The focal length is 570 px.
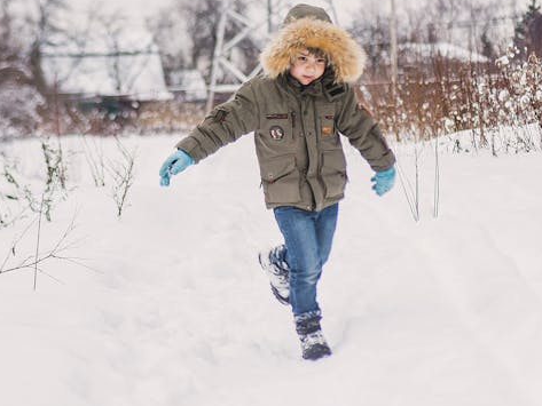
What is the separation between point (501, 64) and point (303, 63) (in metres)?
3.72

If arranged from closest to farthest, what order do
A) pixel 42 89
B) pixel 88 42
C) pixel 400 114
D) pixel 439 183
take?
pixel 439 183 < pixel 400 114 < pixel 42 89 < pixel 88 42

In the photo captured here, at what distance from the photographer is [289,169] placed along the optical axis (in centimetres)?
249

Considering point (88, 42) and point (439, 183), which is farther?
point (88, 42)

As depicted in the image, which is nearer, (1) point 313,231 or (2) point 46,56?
(1) point 313,231

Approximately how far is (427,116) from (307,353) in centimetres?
489

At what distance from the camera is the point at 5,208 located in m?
5.09

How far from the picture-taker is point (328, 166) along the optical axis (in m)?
2.56

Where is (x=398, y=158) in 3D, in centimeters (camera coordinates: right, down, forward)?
(139, -49, 624)

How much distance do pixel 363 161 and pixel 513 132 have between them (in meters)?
1.91

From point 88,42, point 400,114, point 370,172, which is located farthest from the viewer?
point 88,42

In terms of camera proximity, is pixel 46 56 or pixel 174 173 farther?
pixel 46 56

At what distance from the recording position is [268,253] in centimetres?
292

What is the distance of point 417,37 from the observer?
6.78 meters

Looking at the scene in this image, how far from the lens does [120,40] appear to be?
4386 centimetres

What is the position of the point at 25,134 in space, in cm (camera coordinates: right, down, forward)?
(-603, -169, 1418)

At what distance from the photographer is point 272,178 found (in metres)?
2.51

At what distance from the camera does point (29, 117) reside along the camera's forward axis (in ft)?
58.1

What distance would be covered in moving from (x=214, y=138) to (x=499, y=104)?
420 cm

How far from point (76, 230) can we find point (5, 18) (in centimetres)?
2747

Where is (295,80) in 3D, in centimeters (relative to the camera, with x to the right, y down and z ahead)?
(11, -54, 250)

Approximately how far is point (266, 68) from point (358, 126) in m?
0.53

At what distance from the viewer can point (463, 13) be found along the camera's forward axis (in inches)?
1409
